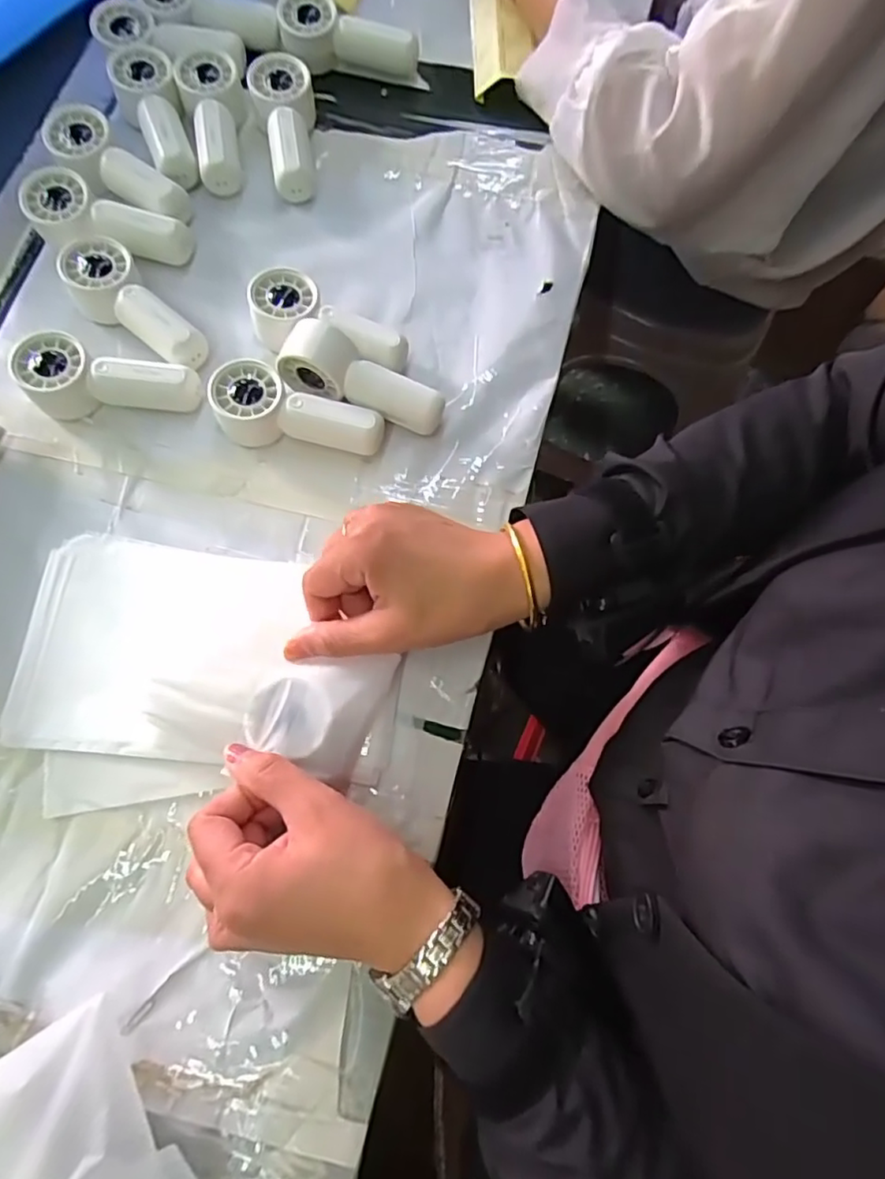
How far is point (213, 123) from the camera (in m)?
0.450
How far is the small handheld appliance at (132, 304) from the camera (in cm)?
41.9
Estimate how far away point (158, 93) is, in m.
0.449
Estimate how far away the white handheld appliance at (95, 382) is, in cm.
40.6
